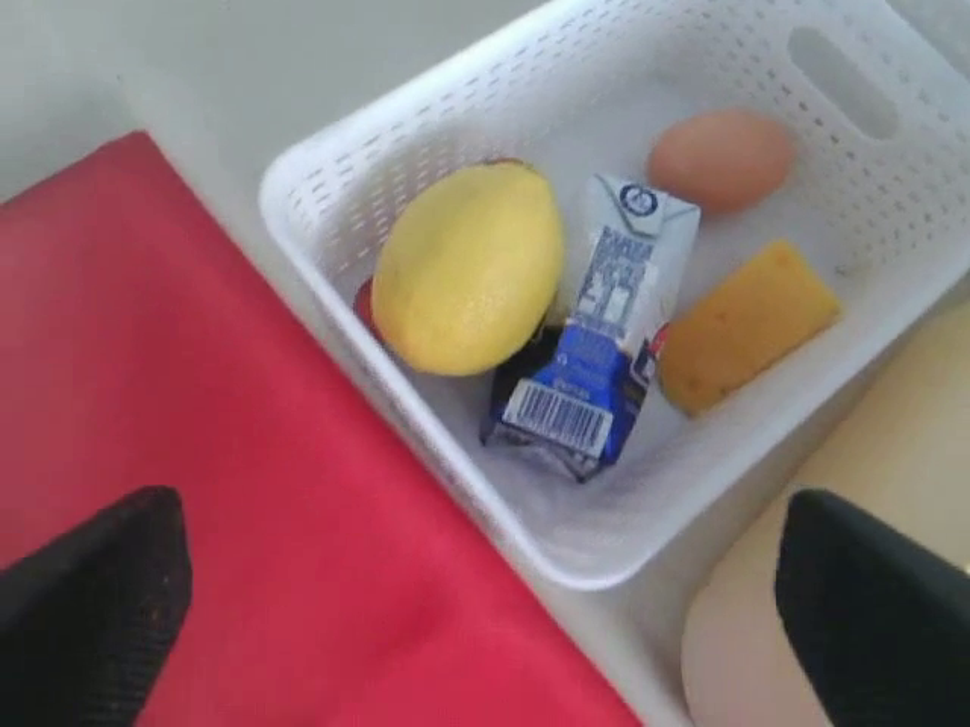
> Fingertips to the yellow lemon, what's the distance? Tell me briefly.
Around 11.0 cm to the yellow lemon.
